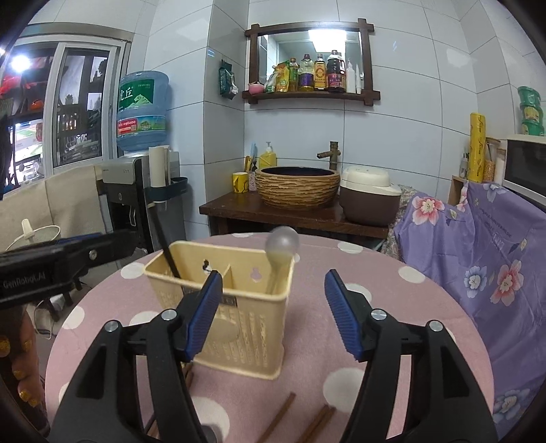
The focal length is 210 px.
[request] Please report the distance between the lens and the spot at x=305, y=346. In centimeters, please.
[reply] 26.1 cm
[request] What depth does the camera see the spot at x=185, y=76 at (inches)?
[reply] 30.6 in
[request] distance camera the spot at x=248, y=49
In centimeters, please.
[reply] 99.4 cm
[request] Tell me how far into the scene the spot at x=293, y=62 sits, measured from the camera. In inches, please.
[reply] 35.7 in
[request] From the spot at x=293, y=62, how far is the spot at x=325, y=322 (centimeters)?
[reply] 119.1 cm
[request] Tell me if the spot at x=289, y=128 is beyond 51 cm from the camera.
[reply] Yes
